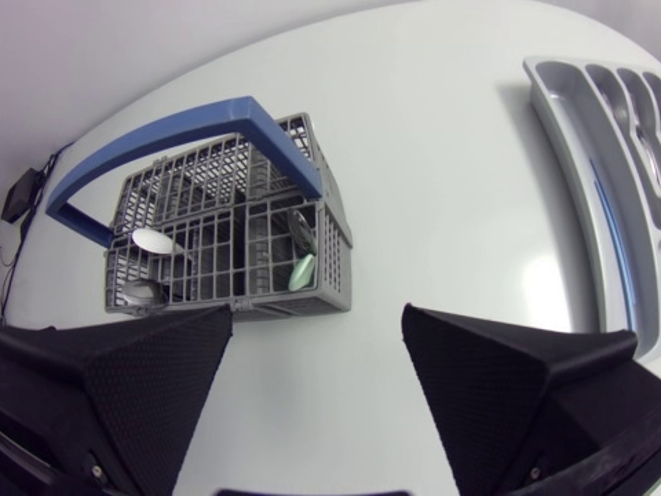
The estimated depth of the basket at (x=223, y=229) from the camera is twenty-three centimetres.
The estimated depth of the spoon bowl at (x=149, y=241) from the camera is twenty-one centimetres.
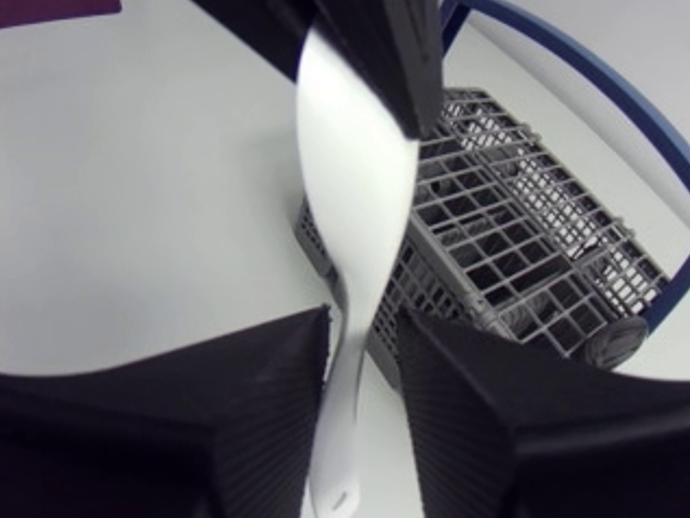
The estimated depth of pixel (x=438, y=262) from the camera is twenty-four centimetres.
The estimated depth of pixel (x=53, y=29) from the camera is forty-eight centimetres.
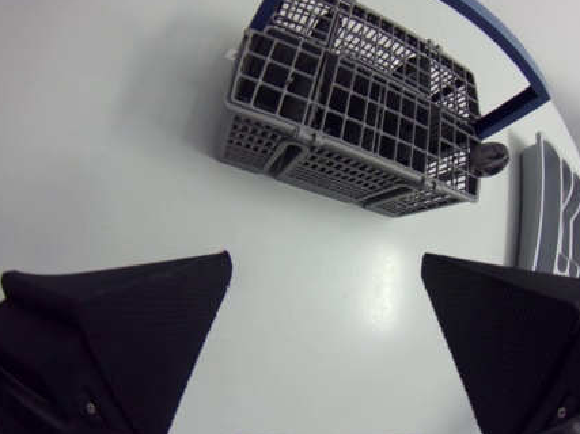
The estimated depth of the grey cutlery basket at (x=353, y=111) from the camera is twenty-one centimetres.
The estimated depth of pixel (x=232, y=429) from the camera is twenty-five centimetres.
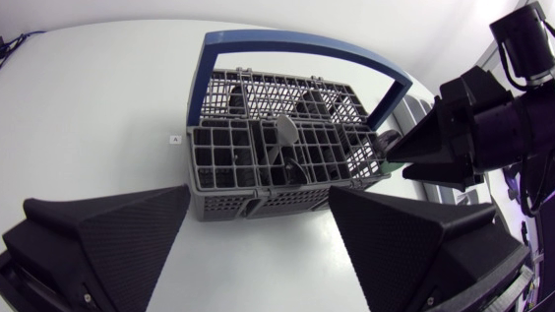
The estimated depth of the metal spoon at (x=284, y=131) from the camera is twenty centimetres.
The estimated depth of pixel (x=324, y=218) from the camera is thirty-two centimetres.
